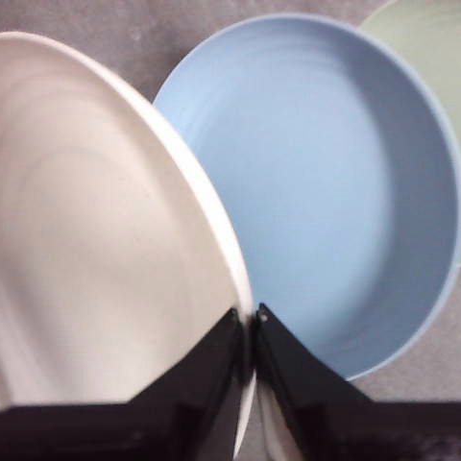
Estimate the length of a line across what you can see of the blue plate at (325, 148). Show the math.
Real size: about 17.5 cm
Opposite edges: (253, 19), (414, 336)
Apparent size = sqrt((414 - 253)^2 + (336 - 19)^2) = 356 px
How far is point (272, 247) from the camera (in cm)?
26.8
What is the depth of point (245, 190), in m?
0.271
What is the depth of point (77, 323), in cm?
19.2
